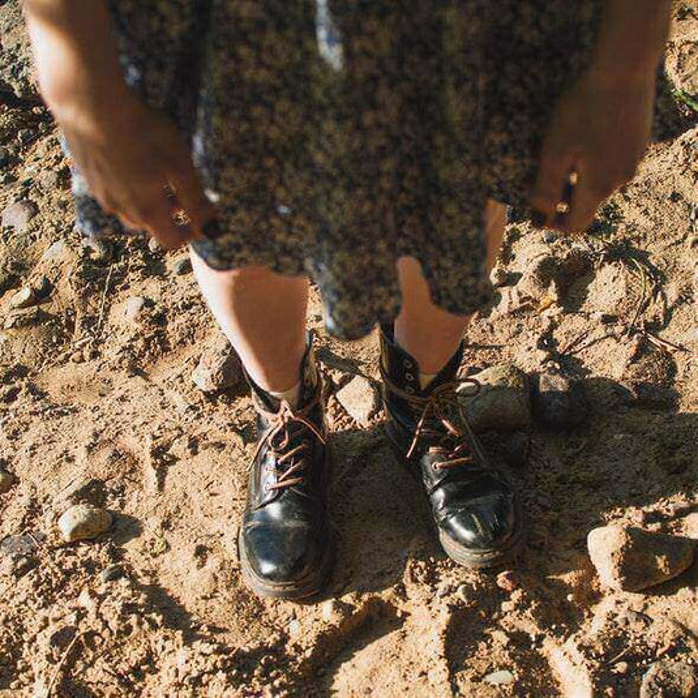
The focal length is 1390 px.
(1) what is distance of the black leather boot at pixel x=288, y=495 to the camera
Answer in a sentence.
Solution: The estimated depth of the black leather boot at pixel x=288, y=495 from the camera is 1.66 meters.
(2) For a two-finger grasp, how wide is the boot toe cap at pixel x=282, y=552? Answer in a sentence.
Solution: The breadth of the boot toe cap at pixel x=282, y=552 is about 0.10 meters.
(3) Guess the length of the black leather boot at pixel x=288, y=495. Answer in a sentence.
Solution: Lengthwise, the black leather boot at pixel x=288, y=495 comes in at around 0.30 meters.
